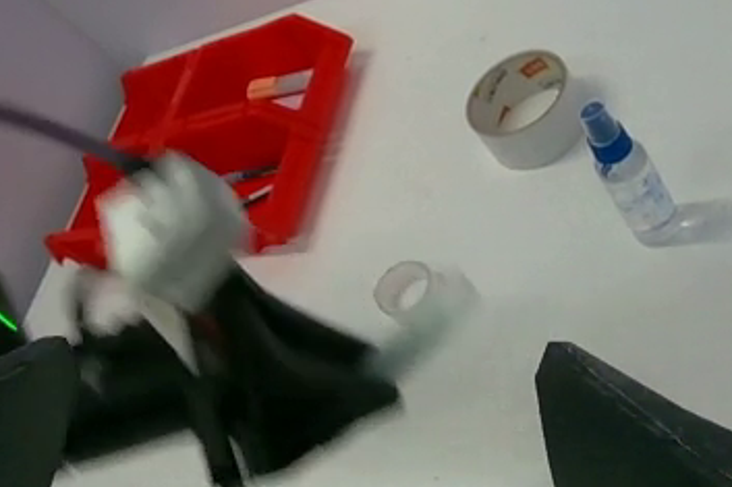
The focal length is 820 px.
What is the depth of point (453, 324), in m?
0.608
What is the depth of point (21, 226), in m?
1.051
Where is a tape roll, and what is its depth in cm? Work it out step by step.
Location: (519, 104)
Edge pixels: (471, 127), (573, 97)
Size in pixels = sqrt((573 - 471)^2 + (127 - 97)^2) = 106 px
Actual size: about 8.2 cm
Distance = focal length * actual size / size in pixels = 820 * 8.2 / 106 = 63.4 cm
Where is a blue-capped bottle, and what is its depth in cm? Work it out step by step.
Location: (627, 168)
Edge pixels: (606, 184), (649, 160)
Size in pixels = sqrt((649 - 606)^2 + (184 - 160)^2) = 49 px
Actual size: about 2.9 cm
Distance = focal length * actual size / size in pixels = 820 * 2.9 / 49 = 48.5 cm
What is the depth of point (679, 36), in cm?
62.1
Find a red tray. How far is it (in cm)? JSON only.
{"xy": [187, 104], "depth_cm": 87.8}
